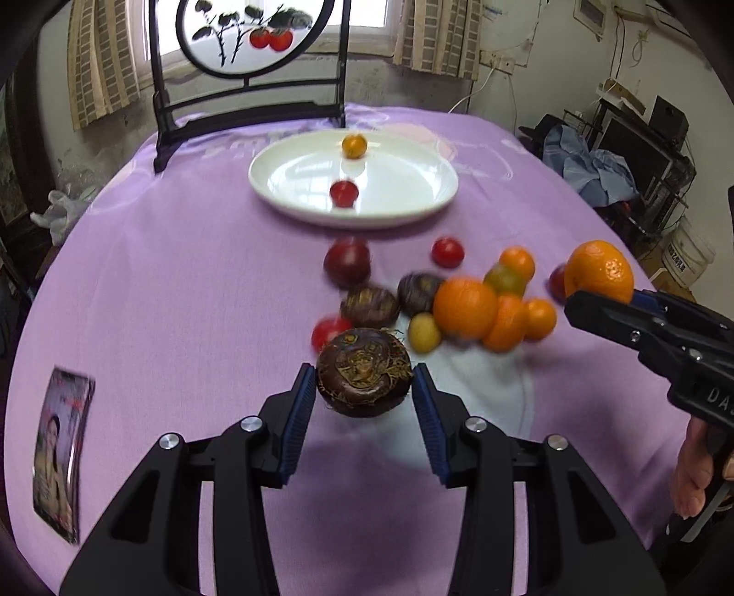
Input: From the camera's point of view, which is nearer: the spot at column 185, row 330 or the spot at column 347, row 118?
A: the spot at column 185, row 330
B: the spot at column 347, row 118
Output: A
Input: Guess how far the spot at column 562, row 288 is from the lens.
A: 233 mm
B: 141 mm
C: 386 mm
D: 85 mm
Output: A
Input: Do you think the spot at column 272, row 251 or the spot at column 379, row 70 is closer to the camera?
A: the spot at column 379, row 70
B: the spot at column 272, row 251
Output: B
Input: Find the depth of the spot at column 557, row 276.
A: 237 mm
B: 53 mm
C: 112 mm
Output: A
